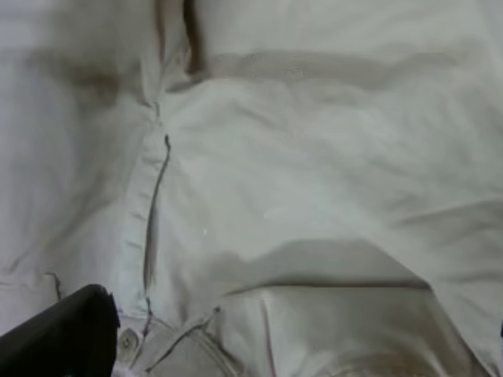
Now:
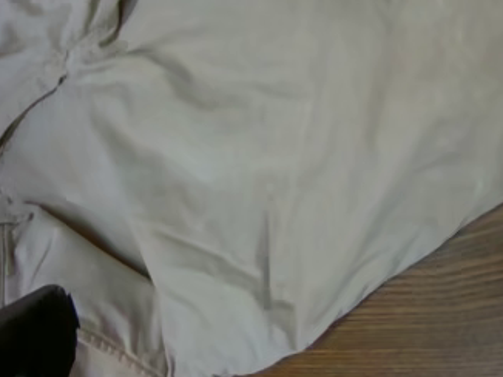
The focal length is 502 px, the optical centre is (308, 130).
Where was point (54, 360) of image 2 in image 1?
on the gripper
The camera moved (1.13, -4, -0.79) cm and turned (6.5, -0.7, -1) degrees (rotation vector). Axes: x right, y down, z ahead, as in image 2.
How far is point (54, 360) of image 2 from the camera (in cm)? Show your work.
Match in image 1: it moves with the camera, so can't triangulate
Depth ≈ 8.8 cm
